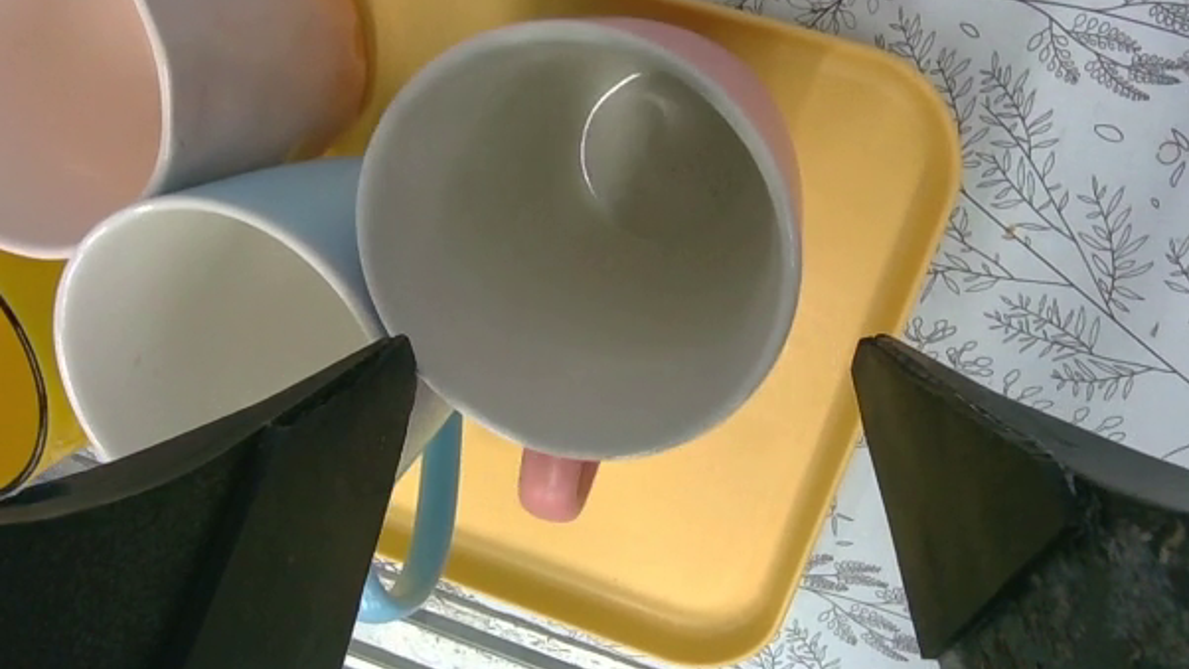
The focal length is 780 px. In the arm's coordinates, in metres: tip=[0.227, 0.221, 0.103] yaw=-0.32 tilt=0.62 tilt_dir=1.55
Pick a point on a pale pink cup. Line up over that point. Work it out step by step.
Pale pink cup: at (577, 210)
Going straight down, the gripper lands at: (693, 254)
Offset right in the picture ≈ -0.034 m
Offset up in the picture ≈ 0.011 m
Picture right, in the arm's axes = (cos(yaw), sin(yaw)) = (cos(-0.32), sin(-0.32)) = (0.949, -0.315)
Picture up, in the arm's axes = (-sin(yaw), cos(yaw)) = (0.315, 0.949)
Move = offset right × picture right + offset up × picture up = -0.034 × (0.949, -0.315) + 0.011 × (0.315, 0.949) = (-0.029, 0.021) m
Goal = tip + move = (0.227, 0.221) + (-0.029, 0.021) = (0.198, 0.242) m
Length of the move = √((-0.029)² + 0.021²) = 0.036 m
Lined up before the move (within 0.02 m)? 0.036 ≥ 0.02, so no
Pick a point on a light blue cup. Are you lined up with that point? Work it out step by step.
Light blue cup: at (234, 275)
Going straight down, the gripper lands at: (693, 254)
Offset right in the picture ≈ -0.117 m
Offset up in the picture ≈ -0.001 m
Picture right, in the arm's axes = (cos(yaw), sin(yaw)) = (cos(-0.32), sin(-0.32)) = (0.949, -0.315)
Picture up, in the arm's axes = (-sin(yaw), cos(yaw)) = (0.315, 0.949)
Move = offset right × picture right + offset up × picture up = -0.117 × (0.949, -0.315) + (-0.001) × (0.315, 0.949) = (-0.111, 0.036) m
Goal = tip + move = (0.227, 0.221) + (-0.111, 0.036) = (0.116, 0.257) m
Length of the move = √((-0.111)² + 0.036²) = 0.117 m
Lined up (within 0.02 m)? 0.117 ≥ 0.02, so no
